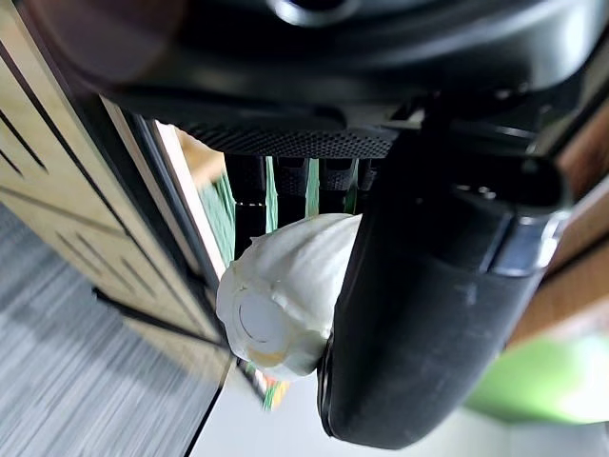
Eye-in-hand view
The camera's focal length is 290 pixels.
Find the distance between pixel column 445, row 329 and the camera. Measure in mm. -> 52 mm
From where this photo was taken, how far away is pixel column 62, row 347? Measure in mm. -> 965 mm
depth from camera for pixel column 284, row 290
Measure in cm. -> 9.9 cm
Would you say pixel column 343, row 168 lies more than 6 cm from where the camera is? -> Yes
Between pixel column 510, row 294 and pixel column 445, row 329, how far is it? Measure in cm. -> 1.2 cm
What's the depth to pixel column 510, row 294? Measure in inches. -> 1.9 in
